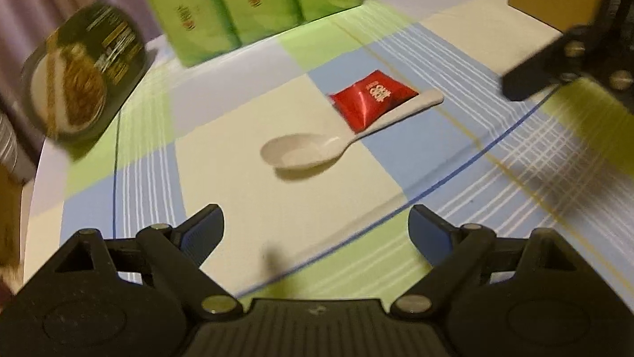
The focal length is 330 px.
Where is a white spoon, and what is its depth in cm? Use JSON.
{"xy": [305, 150], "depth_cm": 24.6}
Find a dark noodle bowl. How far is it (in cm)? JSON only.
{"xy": [83, 72], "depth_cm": 31.4}
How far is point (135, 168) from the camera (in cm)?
28.1
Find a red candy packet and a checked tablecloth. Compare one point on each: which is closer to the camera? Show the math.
Red candy packet: at (372, 103), depth ≈ 25.1 cm
Checked tablecloth: at (234, 121), depth ≈ 29.8 cm
Comparison: 25.1 < 29.8
Closer to the camera: red candy packet
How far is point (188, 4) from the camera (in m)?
0.34
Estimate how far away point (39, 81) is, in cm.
26.2
